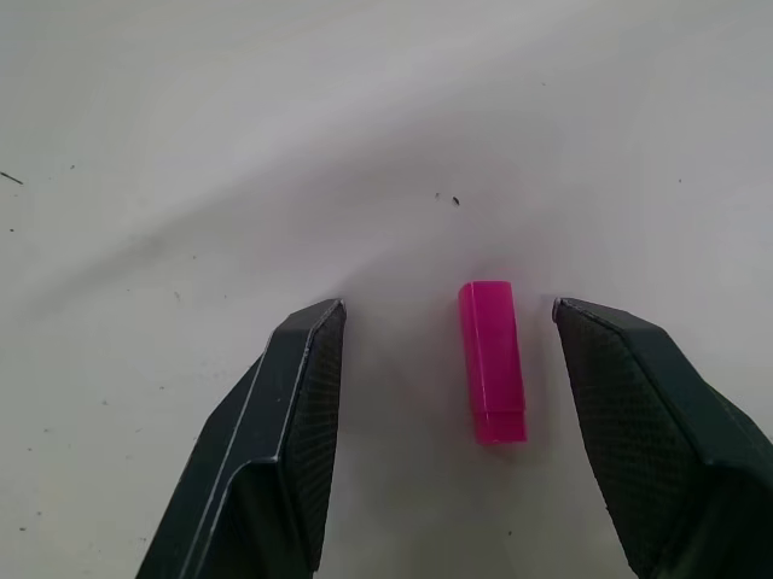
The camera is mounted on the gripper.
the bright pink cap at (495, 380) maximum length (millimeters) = 34
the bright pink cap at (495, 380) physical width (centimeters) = 1.1
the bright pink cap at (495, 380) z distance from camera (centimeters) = 9.7
